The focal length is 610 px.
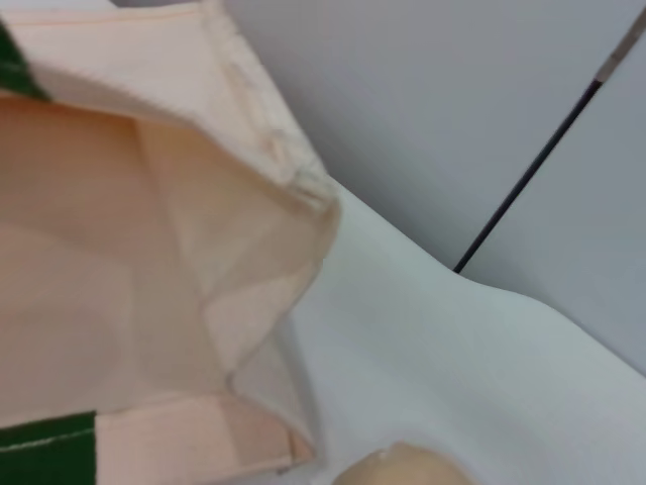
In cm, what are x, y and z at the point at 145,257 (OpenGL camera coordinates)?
(-8.2, -0.6, -27.3)

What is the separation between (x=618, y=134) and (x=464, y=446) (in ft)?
0.462

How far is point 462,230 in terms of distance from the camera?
33.2 cm

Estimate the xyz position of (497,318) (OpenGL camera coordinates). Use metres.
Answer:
(0.081, -0.036, -0.295)

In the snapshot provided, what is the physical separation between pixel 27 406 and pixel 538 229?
233 millimetres

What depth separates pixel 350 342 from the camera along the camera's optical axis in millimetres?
270

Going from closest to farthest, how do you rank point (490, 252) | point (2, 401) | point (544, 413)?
point (2, 401) → point (544, 413) → point (490, 252)

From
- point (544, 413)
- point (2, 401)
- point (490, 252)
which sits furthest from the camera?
point (490, 252)

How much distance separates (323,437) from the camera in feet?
0.792

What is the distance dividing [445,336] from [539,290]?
0.067m

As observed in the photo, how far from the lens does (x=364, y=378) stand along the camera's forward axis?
0.856 feet

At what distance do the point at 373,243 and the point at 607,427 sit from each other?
0.134 meters

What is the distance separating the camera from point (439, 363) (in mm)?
274

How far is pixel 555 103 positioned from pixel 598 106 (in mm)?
17

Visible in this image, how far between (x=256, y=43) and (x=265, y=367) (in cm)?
20.5

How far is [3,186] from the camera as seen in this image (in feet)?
0.910

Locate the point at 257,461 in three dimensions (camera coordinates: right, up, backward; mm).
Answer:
(-27, -81, -230)

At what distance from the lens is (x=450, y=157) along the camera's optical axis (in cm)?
31.1

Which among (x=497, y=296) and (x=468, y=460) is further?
(x=497, y=296)

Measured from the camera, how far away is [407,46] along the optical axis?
0.966 feet

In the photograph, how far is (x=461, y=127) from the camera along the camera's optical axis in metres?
0.298

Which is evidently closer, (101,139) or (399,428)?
(399,428)

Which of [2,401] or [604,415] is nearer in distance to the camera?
[2,401]
